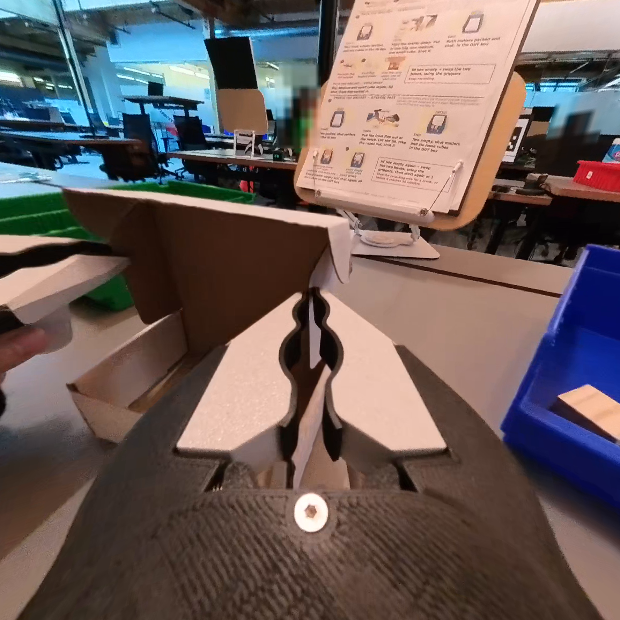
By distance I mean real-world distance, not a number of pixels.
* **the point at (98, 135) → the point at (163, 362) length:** 162 in
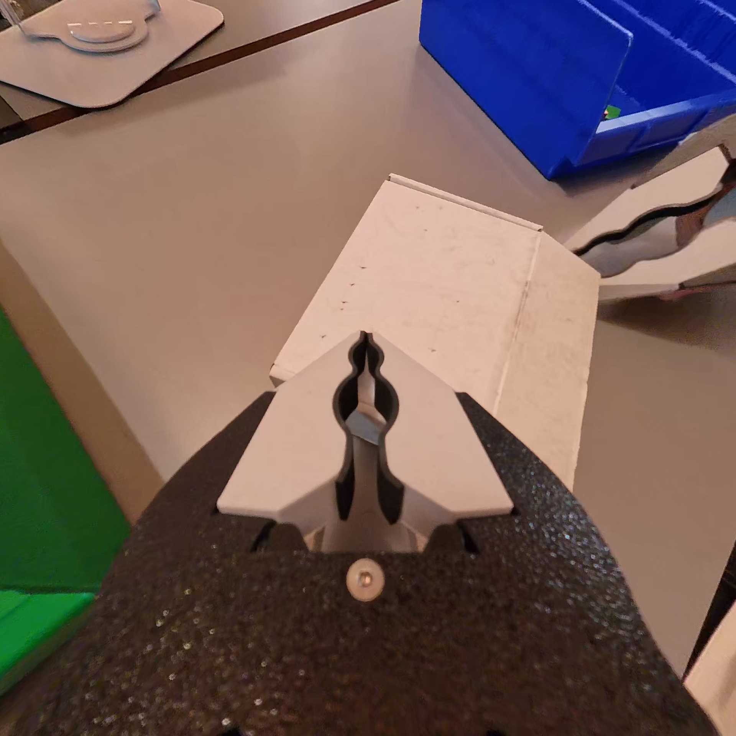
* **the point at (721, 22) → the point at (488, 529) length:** 20 in
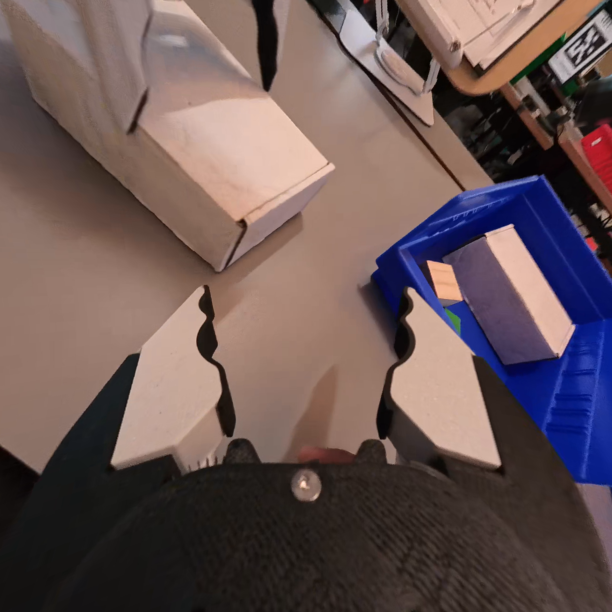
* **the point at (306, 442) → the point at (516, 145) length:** 73 in
